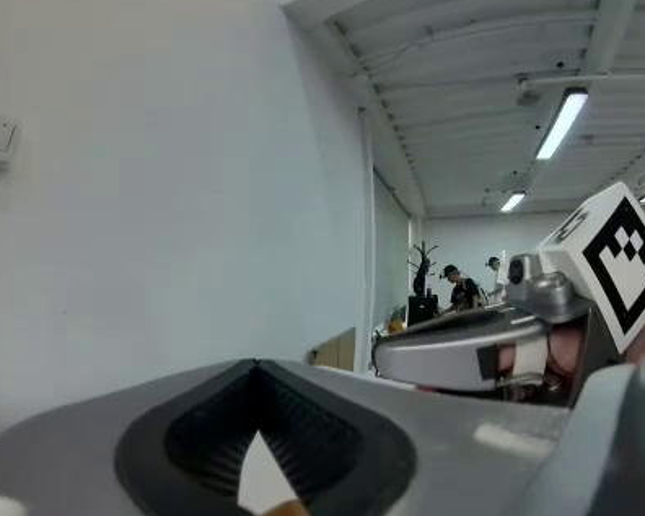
What's the camera depth reading for the spot at pixel (411,124)? In metres, please.
Answer:
2.37
What's the camera depth reading for the spot at pixel (390,82)? In metres, please.
Answer:
1.78
What's the camera depth reading for the spot at pixel (386,65)? In metres, please.
Answer:
1.59
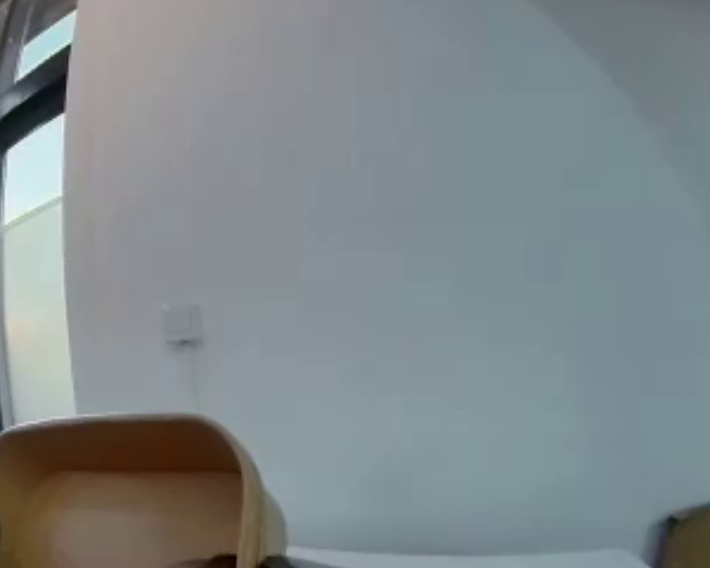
What's the camera depth reading for the spot at pixel (185,152)? In metres, please.
Answer:
0.83
What's the camera depth reading for the spot at pixel (105,517)? In metres, please.
Answer:
0.11
What's the camera depth reading for the spot at pixel (346,185)? In metres, please.
Answer:
0.78
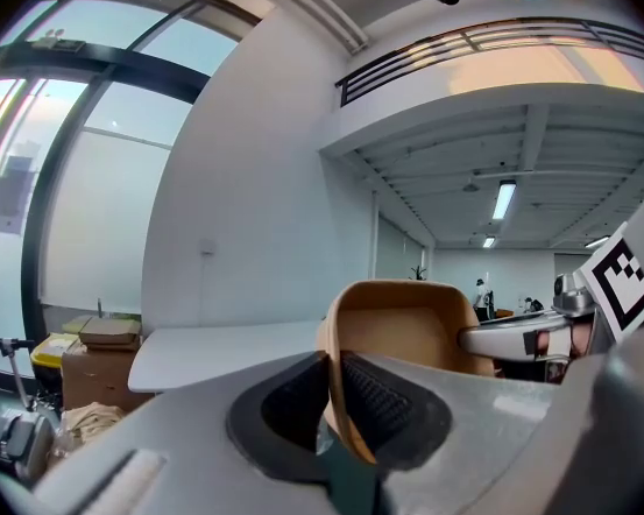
What's the camera depth reading for the spot at pixel (345,156)? In metres, please.
Answer:
1.73
What's the camera depth reading for the spot at pixel (254,193)? In metres, please.
Answer:
1.18
What's the camera depth reading for the spot at pixel (227,319)? In metres, please.
Answer:
1.05
